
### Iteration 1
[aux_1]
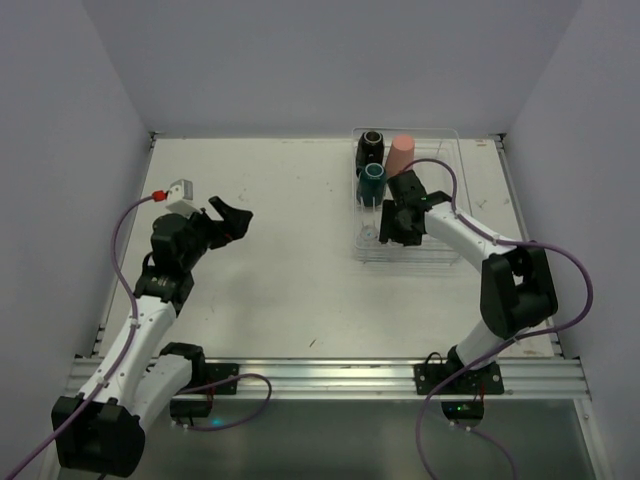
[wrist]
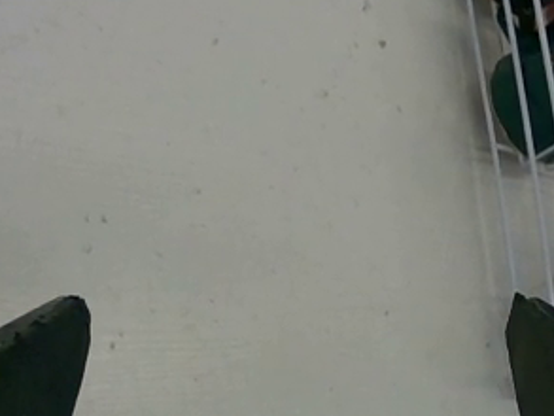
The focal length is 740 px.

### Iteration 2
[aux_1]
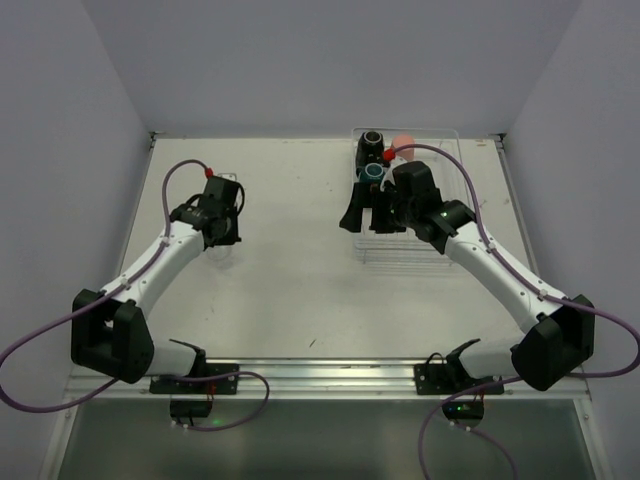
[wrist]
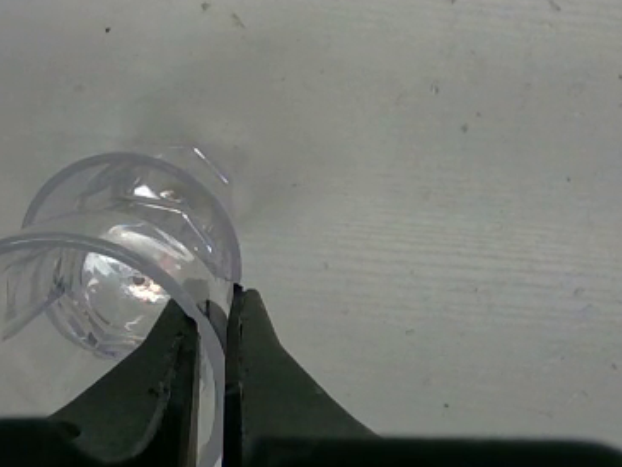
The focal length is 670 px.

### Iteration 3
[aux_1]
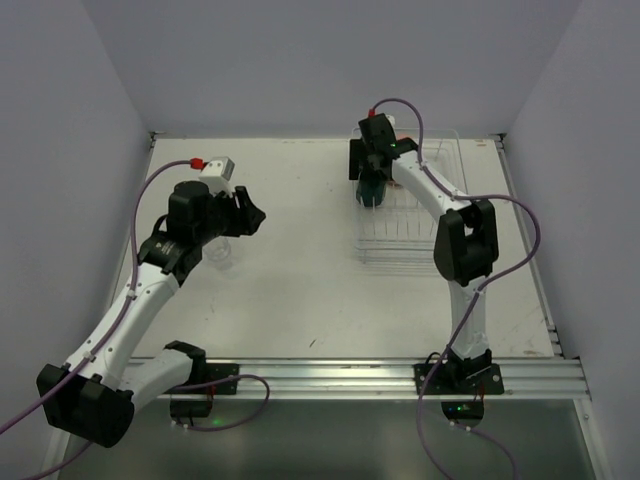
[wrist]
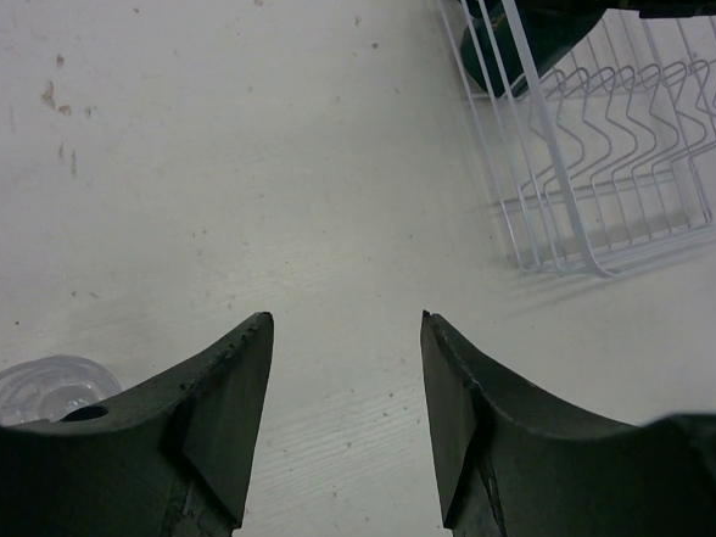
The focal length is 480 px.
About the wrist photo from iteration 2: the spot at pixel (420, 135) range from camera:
24 centimeters.
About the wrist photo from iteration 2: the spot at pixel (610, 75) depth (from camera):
24 centimeters.
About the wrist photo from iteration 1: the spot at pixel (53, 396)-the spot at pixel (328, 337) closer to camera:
The spot at pixel (53, 396).
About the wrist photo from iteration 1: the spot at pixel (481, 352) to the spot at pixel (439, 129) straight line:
15 centimeters.
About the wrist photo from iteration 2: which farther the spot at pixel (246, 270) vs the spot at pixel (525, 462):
The spot at pixel (246, 270).
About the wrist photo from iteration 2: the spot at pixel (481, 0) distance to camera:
23 centimeters.
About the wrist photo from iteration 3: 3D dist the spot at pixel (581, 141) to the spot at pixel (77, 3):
48 centimeters.
